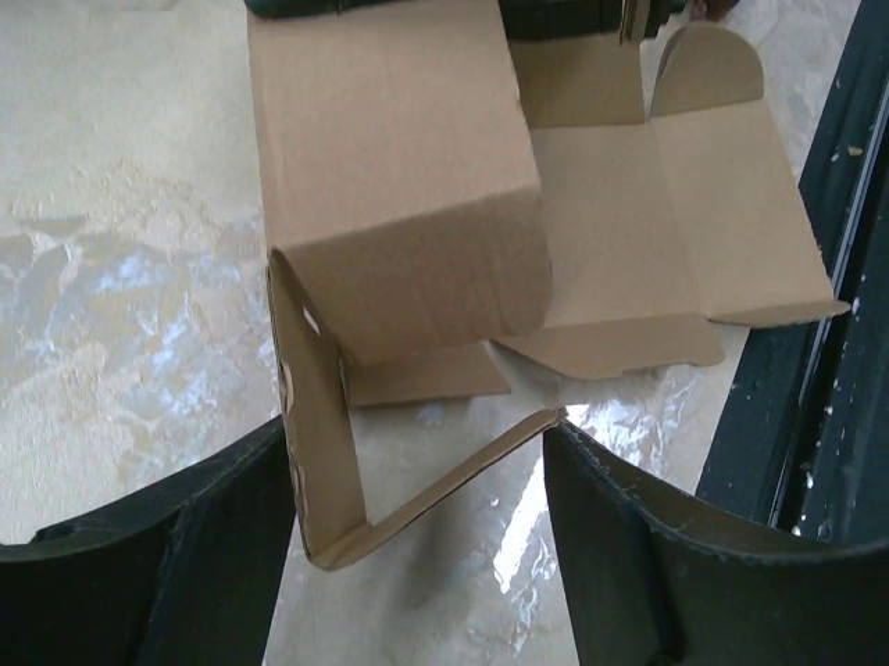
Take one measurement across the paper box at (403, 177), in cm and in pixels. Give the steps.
True size ~ 5.7 cm
Opposite edges: (263, 197), (532, 160)
Apparent size = sqrt((532 - 263)**2 + (197 - 160)**2) = 272 px
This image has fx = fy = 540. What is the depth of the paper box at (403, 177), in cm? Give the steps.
Distance from the camera = focal length * true size / apparent size = 540 * 5.7 / 272 = 11.3 cm
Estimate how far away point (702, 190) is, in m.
0.25
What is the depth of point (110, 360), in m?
0.20
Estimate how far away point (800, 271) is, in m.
0.24
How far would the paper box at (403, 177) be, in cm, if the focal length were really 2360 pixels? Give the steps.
Distance from the camera = focal length * true size / apparent size = 2360 * 5.7 / 272 = 49.5 cm
